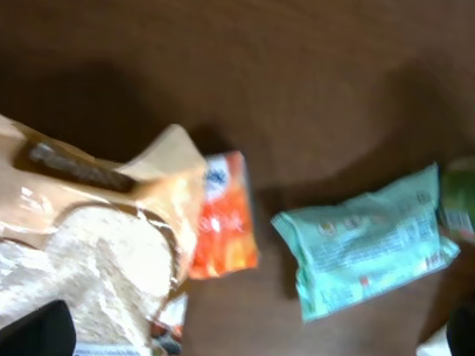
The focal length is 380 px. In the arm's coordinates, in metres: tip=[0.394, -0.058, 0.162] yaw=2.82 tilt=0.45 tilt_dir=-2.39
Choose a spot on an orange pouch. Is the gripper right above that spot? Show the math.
Orange pouch: pixel (228, 248)
Going straight down, the gripper lands at: (208, 224)
Error right in the picture ≈ 0.012 m
Error up in the picture ≈ -0.015 m
Picture right, in the arm's axes = (cos(yaw), sin(yaw)) = (cos(2.82), sin(2.82)) = (-0.949, 0.316)
Picture up, in the arm's axes = (-sin(yaw), cos(yaw)) = (-0.316, -0.949)
Move = error right * picture right + error up * picture up = 0.012 * (-0.949, 0.316) + (-0.015) * (-0.316, -0.949) = (-0.007, 0.018) m
Target = tip + move = (0.394, -0.058) + (-0.007, 0.018) = (0.387, -0.040) m
Distance to move = sqrt((-0.007)^2 + 0.018^2) = 0.019 m
Lined up (within 0.02 m)? 0.019 < 0.02, so yes
